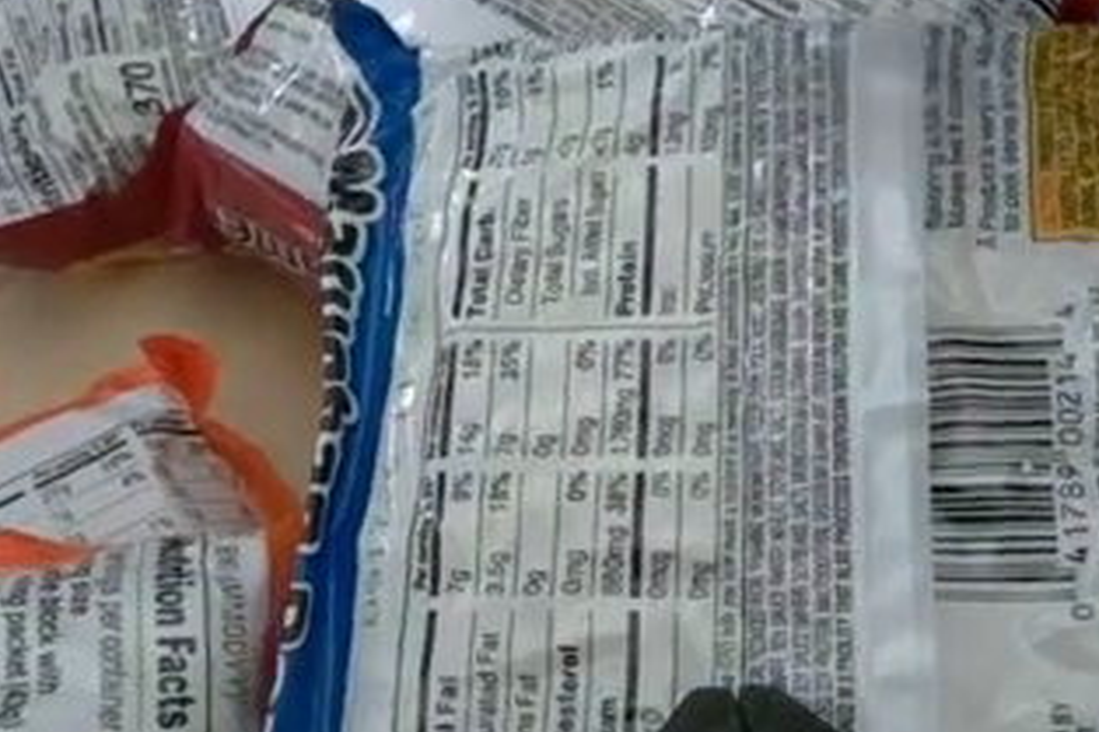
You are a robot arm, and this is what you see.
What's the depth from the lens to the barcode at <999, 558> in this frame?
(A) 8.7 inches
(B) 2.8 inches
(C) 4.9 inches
C
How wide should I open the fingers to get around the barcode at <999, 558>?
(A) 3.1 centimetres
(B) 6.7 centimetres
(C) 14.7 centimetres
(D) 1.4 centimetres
D
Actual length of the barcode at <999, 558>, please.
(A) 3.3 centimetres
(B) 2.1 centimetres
A
